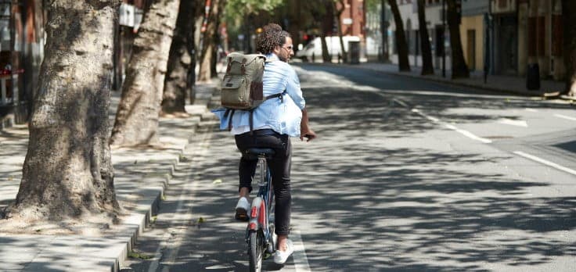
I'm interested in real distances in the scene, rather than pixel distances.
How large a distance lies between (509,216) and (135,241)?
3.40 metres

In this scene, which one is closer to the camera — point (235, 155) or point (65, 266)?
point (65, 266)

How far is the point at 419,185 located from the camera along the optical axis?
13109 millimetres

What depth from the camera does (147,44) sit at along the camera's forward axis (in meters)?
18.3

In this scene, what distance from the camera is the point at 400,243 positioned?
30.2 ft

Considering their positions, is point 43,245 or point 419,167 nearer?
point 43,245

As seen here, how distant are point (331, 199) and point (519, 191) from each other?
2.02 m

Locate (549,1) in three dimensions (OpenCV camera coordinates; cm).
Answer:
(1106, -569, 4947)

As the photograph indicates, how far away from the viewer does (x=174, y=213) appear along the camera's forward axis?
11.4 m

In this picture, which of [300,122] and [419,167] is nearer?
[300,122]

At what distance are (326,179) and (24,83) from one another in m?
12.3

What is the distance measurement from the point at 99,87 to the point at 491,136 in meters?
10.7

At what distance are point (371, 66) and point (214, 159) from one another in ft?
206

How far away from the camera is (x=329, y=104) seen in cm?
3078

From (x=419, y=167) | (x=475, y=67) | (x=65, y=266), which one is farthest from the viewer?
(x=475, y=67)

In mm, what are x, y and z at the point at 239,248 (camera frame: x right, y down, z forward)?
(-378, 887, 9164)

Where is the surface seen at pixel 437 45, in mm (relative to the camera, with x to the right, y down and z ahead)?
(9665, -5829, 75312)

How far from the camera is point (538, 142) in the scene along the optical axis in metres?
18.4

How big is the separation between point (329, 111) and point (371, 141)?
27.5ft

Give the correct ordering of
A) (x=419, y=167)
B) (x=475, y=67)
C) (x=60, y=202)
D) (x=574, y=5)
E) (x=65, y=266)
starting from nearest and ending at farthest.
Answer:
(x=65, y=266) < (x=60, y=202) < (x=419, y=167) < (x=574, y=5) < (x=475, y=67)

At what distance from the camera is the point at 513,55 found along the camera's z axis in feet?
183

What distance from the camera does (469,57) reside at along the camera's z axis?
66250 millimetres

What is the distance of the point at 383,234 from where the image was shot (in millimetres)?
9703
